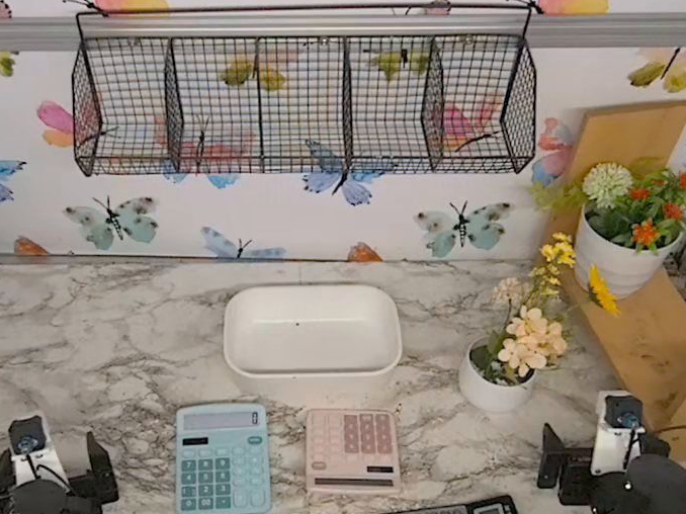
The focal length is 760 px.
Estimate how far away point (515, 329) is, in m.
0.911
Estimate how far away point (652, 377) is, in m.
0.999
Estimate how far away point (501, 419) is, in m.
1.040
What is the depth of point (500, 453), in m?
1.015
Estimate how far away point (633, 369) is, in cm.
100.7
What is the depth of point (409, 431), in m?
1.032
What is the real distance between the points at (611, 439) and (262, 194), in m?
0.624
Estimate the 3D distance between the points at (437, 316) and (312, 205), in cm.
25.8
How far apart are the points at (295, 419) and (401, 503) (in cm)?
18.2
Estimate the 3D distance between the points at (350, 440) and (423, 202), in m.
0.404
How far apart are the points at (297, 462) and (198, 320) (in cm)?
28.8
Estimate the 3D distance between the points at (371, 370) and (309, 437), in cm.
12.2
